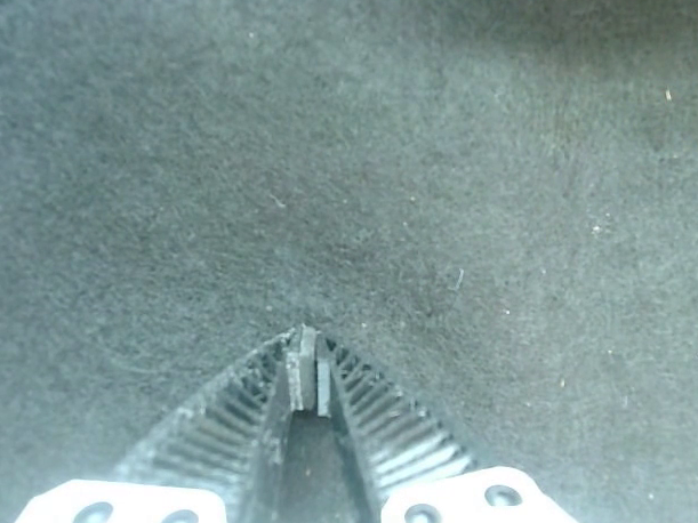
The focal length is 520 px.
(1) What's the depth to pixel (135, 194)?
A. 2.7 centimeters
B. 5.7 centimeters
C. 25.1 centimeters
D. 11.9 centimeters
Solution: D. 11.9 centimeters
